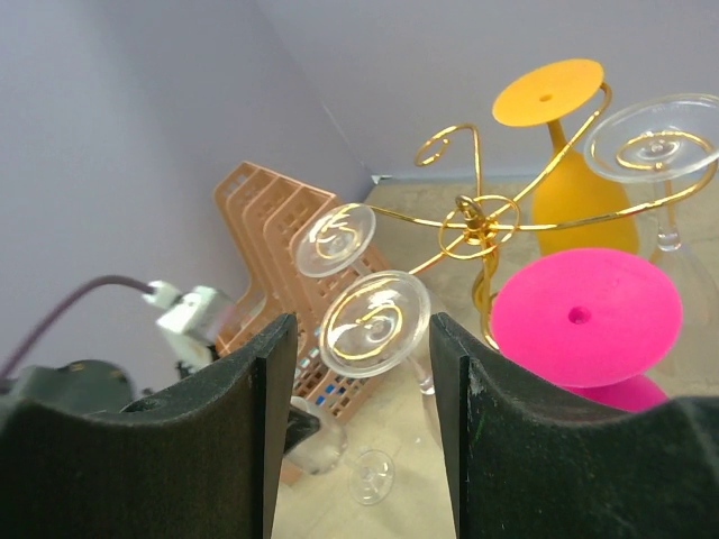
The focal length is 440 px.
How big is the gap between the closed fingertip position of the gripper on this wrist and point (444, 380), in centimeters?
3.9

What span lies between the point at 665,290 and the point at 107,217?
2.483ft

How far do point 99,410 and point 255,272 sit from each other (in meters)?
0.508

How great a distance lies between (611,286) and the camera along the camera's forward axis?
189 mm

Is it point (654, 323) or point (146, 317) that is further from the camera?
point (146, 317)

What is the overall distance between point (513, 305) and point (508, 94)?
0.202 m

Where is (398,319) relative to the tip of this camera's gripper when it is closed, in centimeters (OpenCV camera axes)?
(1.8, 0.8, 9.3)

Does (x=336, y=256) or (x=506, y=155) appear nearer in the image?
(x=336, y=256)

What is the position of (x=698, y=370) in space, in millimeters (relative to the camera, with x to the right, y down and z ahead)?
(347, 99, 457)

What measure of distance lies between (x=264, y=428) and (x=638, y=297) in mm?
159

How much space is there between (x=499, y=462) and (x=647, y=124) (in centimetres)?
24.3

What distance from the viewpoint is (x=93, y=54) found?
0.656m

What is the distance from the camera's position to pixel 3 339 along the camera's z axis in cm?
63.5

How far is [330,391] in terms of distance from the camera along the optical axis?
2.029 feet

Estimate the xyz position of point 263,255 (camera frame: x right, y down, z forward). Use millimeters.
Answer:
(-156, -30, 664)

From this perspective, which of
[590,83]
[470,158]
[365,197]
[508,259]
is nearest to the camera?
[590,83]

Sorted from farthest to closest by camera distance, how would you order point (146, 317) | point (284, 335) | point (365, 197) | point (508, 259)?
1. point (365, 197)
2. point (146, 317)
3. point (508, 259)
4. point (284, 335)

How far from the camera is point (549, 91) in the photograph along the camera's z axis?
0.310 metres

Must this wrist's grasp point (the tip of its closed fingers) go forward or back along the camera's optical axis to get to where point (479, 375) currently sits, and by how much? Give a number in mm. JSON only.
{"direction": "back", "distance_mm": 58}

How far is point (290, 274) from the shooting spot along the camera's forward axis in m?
0.612

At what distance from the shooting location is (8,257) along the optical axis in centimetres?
62.8

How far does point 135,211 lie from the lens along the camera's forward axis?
0.728 metres

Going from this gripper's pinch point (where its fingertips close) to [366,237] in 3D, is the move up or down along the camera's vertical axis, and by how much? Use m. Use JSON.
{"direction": "up", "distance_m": 0.042}

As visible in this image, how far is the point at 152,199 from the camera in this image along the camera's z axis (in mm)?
743

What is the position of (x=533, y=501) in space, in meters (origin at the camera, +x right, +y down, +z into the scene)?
(0.024, 0.033, 0.064)

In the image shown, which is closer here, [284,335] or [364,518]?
[284,335]

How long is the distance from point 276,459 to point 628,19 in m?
0.637
